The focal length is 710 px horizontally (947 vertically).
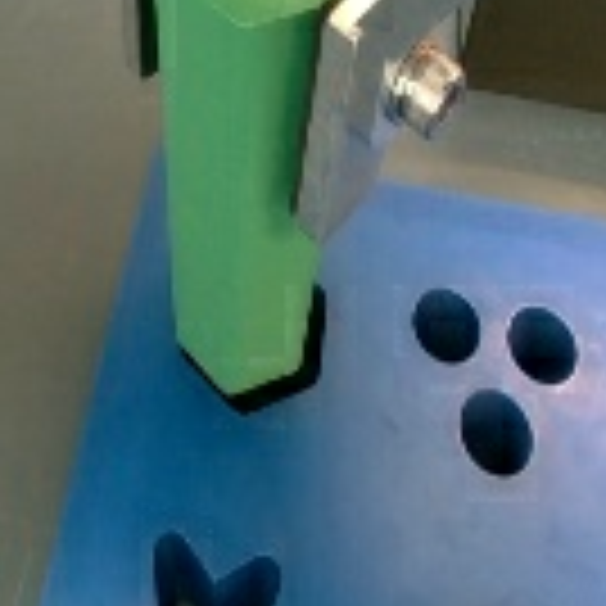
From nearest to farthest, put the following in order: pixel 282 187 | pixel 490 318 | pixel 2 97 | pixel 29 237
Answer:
1. pixel 282 187
2. pixel 490 318
3. pixel 29 237
4. pixel 2 97

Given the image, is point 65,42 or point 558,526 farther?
point 65,42

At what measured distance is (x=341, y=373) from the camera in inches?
7.85

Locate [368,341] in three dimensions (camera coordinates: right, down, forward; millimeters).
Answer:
(18, 8, 205)

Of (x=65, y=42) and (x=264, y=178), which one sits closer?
(x=264, y=178)

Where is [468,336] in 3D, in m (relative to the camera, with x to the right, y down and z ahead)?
(0.047, 0.007, 0.216)

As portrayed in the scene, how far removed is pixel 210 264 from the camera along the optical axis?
161 millimetres

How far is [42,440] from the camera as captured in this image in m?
0.235

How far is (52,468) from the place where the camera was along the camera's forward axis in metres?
0.232

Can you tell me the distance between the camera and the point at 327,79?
11.8 centimetres

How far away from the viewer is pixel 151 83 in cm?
30.6

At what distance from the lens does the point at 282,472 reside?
18.6cm

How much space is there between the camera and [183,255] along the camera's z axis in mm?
169

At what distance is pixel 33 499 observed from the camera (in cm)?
22.7

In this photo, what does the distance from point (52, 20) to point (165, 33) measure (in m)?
0.221

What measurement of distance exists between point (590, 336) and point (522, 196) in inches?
3.66

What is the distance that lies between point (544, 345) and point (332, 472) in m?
0.074

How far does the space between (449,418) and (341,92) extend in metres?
0.098

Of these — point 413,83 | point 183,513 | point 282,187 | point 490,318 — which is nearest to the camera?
point 413,83

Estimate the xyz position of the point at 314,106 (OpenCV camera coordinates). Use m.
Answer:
(0.002, -0.026, 0.124)

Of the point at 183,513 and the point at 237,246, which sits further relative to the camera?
the point at 183,513

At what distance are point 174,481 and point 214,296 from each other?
4.1 cm

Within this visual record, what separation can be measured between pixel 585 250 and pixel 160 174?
13.0cm
